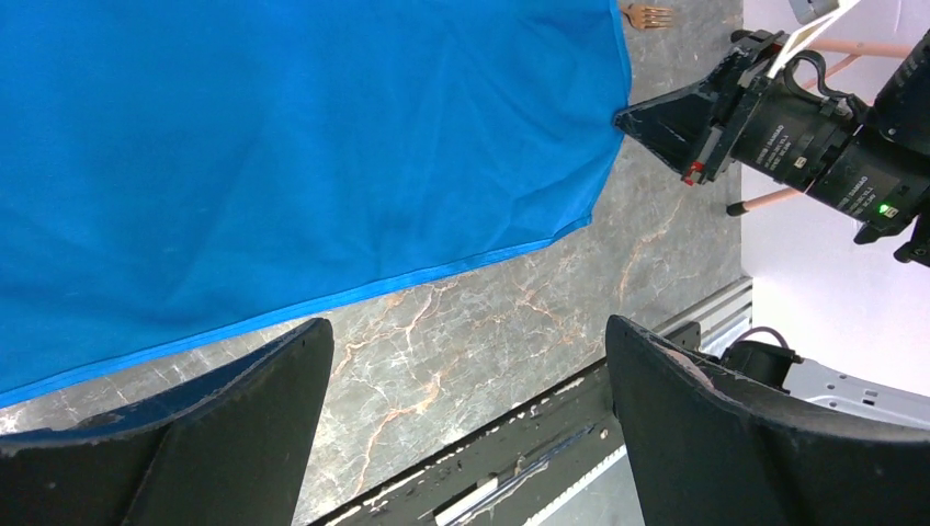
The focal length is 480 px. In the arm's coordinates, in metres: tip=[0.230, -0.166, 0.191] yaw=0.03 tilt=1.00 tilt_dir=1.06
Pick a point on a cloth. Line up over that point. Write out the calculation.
Cloth: at (279, 158)
Going straight down, the gripper lands at: (281, 277)
Error right in the image ≈ 0.000 m
Error up in the image ≈ 0.072 m
Image right, in the arm's axes = (cos(yaw), sin(yaw)) = (cos(0.03), sin(0.03)) = (1.000, 0.030)
Image up, in the arm's axes = (-sin(yaw), cos(yaw)) = (-0.030, 1.000)
Move = error right · image right + error up · image up = 0.000 · (1.000, 0.030) + 0.072 · (-0.030, 1.000) = (-0.002, 0.072) m
Goal = tip + move = (0.230, -0.166) + (-0.002, 0.072) = (0.228, -0.094) m
Distance to move = √((-0.002)² + 0.072²) = 0.072 m
Lined up before the move (within 0.02 m)? 0.072 ≥ 0.02, so no
